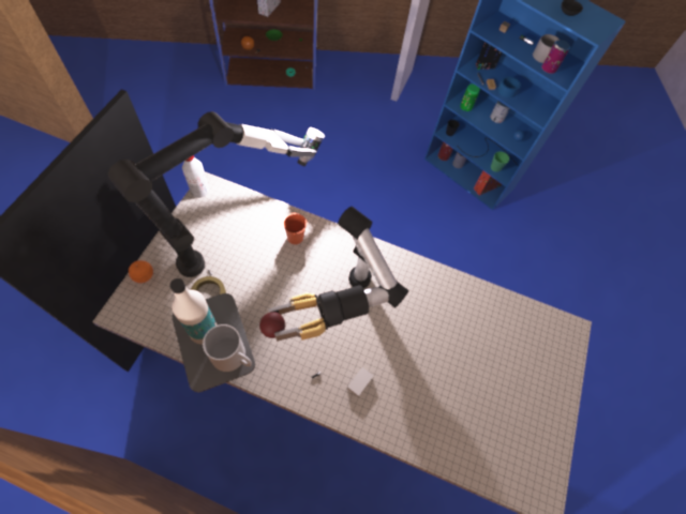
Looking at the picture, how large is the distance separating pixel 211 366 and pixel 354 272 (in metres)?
0.507

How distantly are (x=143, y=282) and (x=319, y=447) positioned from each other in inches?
44.53

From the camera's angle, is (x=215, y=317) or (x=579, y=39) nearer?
(x=215, y=317)

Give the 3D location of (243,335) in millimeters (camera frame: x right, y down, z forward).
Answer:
(-271, 216, 1253)

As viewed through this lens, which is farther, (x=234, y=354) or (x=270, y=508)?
(x=270, y=508)

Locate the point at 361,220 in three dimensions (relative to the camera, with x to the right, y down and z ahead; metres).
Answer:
(0.042, -0.082, 1.021)

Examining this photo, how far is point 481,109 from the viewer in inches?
97.72

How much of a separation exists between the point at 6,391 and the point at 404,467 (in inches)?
71.13

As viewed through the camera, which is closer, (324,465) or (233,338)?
(233,338)

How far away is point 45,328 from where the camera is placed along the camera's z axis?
2197 mm

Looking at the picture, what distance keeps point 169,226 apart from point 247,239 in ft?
1.130

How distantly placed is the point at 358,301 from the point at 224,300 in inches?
17.69

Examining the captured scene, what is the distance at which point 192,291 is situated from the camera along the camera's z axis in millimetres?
1067

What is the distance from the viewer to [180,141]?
110.4 cm

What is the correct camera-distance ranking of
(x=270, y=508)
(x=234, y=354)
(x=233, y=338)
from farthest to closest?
(x=270, y=508) → (x=233, y=338) → (x=234, y=354)

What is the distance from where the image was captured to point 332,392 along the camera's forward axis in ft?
4.240

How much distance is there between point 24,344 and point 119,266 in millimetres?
858

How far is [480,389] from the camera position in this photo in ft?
4.358

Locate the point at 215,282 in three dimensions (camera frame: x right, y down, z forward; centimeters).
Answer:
(-38.8, 7.7, 139.9)

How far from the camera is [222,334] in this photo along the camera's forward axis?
47.38 inches

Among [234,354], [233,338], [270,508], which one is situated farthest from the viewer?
[270,508]

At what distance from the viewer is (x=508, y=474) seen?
1.225 m

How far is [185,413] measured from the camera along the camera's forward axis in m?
2.062
